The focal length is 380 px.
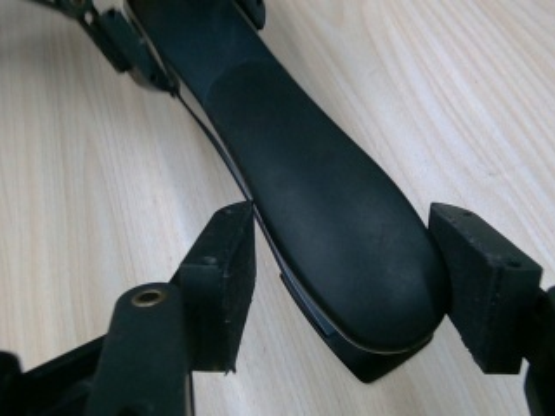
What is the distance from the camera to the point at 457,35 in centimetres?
21.4

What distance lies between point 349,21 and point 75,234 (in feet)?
0.669

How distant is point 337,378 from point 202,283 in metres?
0.118

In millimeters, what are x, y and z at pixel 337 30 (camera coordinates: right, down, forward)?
(37, -110, 231)

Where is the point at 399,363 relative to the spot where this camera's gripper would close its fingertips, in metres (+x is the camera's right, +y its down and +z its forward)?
(0.036, 0.060, 0.051)

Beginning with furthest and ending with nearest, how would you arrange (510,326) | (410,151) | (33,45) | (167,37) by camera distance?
(33,45) → (410,151) → (167,37) → (510,326)

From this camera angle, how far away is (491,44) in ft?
0.682

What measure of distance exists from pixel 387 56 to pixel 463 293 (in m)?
0.177

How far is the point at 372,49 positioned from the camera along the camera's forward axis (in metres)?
0.221

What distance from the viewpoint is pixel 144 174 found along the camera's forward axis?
220mm

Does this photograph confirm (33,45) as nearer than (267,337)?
No

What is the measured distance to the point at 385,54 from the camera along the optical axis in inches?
8.60

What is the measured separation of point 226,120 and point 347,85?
0.112 meters

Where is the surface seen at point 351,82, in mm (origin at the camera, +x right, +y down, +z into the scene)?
(43, -73, 216)

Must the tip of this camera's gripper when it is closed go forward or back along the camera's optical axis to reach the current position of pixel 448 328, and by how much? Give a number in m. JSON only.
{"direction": "forward", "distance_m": 0.052}

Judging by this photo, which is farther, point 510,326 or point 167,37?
point 167,37

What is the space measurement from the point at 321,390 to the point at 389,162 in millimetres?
117

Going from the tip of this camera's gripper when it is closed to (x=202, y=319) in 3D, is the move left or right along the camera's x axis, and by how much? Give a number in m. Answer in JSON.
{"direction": "left", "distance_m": 0.033}

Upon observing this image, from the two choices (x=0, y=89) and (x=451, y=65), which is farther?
(x=0, y=89)

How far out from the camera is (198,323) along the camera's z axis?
0.247 ft

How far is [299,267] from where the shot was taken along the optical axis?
0.303 feet

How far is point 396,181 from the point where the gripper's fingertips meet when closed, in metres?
0.094

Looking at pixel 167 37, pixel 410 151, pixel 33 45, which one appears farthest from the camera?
pixel 33 45

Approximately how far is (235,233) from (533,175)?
0.551 feet

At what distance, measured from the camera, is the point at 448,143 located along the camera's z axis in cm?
19.3

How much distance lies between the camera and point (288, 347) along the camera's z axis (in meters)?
0.174

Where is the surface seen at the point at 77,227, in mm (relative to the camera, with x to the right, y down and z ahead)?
(-110, 11, 216)
